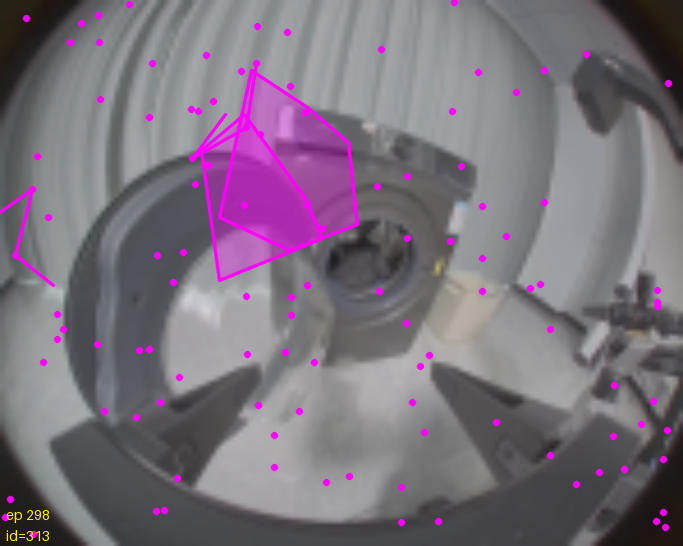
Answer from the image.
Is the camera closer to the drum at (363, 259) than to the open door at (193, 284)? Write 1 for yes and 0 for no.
0
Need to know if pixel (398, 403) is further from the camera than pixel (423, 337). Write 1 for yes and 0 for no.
0
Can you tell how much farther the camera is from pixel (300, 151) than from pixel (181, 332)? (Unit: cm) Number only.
22.2
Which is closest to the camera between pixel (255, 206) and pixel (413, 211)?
pixel (255, 206)
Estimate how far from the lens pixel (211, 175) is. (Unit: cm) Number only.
13.2
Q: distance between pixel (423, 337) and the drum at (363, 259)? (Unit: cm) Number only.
62.5
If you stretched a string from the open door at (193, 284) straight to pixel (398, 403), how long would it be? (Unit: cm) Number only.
75.8
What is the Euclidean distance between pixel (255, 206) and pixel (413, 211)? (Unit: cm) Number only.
43.1
